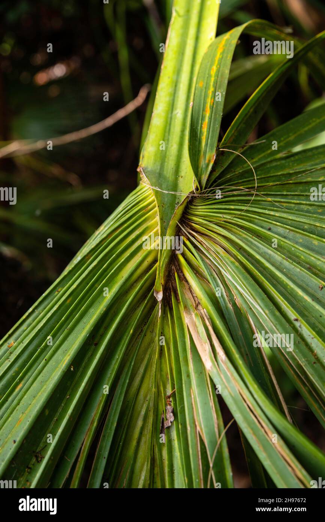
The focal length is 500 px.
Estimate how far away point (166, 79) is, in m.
0.602
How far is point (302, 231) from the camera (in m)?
0.459
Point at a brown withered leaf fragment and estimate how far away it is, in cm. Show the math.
Location: (168, 411)
Endpoints: (168, 427), (172, 390)
Size in pixels = √((172 - 168)² + (427 - 390)²) = 37 px
Actual size ≈ 3.2 cm
Depth = focal length × actual size / size in pixels = 500 × 3.2 / 37 = 43.2 cm
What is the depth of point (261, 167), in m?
0.546
